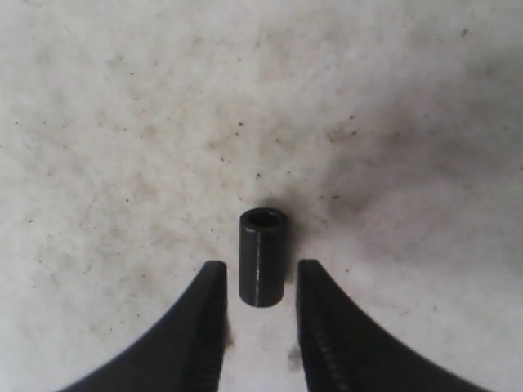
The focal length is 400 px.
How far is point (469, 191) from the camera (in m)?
0.12
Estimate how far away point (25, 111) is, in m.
0.20
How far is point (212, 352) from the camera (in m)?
0.09
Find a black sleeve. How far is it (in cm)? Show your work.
Pixel: (262, 256)
Edge pixels: (264, 207), (264, 307)
Size in pixels = 307 - 207 = 100 px
Real size ≈ 3.8 cm
Depth = focal length · real size / size in pixels = 400 · 3.8 / 100 = 15.2 cm
